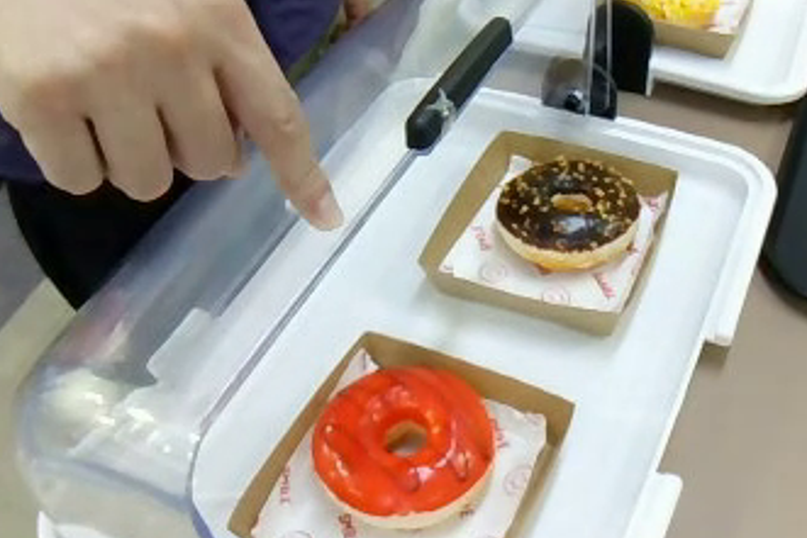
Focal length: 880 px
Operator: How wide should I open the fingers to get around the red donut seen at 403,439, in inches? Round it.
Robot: 4in
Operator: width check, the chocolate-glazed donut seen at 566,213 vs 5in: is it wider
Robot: no
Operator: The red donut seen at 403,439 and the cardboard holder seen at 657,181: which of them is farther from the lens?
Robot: the cardboard holder
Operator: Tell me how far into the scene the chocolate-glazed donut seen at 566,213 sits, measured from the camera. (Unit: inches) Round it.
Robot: 22in
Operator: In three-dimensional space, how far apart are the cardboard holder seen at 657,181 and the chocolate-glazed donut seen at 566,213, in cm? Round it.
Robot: 8cm
